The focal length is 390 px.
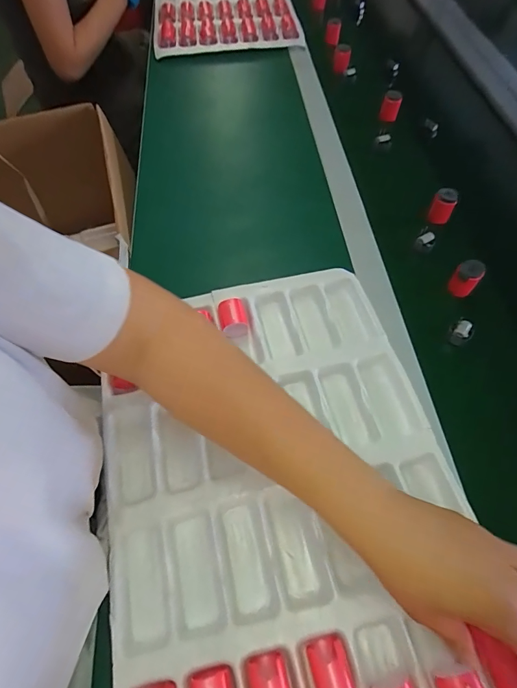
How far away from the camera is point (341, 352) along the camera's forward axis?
44.2cm

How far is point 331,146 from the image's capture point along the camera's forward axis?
0.668 m

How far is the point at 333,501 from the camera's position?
0.280 meters

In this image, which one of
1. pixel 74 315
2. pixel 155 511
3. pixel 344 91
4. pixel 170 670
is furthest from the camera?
pixel 344 91

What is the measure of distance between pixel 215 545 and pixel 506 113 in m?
0.911

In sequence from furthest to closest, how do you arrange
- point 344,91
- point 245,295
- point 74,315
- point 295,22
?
point 295,22
point 344,91
point 245,295
point 74,315

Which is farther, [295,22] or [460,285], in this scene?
[295,22]

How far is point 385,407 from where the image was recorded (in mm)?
414

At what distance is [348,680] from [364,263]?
1.390 feet

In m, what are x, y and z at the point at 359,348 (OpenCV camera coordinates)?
(0.111, 0.005, 0.445)

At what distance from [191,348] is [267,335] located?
16.3 cm

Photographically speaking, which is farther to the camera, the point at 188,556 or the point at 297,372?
the point at 297,372

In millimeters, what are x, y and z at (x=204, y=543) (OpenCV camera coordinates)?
(-50, 183, 367)

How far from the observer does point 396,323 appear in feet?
1.605

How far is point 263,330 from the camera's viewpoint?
46.0 cm

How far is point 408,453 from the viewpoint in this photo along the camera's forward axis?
386 mm

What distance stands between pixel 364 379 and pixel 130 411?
0.822 ft

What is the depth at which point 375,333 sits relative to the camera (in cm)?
45.2

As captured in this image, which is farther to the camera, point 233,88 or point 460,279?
point 233,88

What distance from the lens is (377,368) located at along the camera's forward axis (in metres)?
0.433

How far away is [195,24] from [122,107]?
23.8 centimetres

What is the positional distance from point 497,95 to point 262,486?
86.5 cm

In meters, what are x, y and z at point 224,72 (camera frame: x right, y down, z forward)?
(-0.067, -0.542, 0.758)
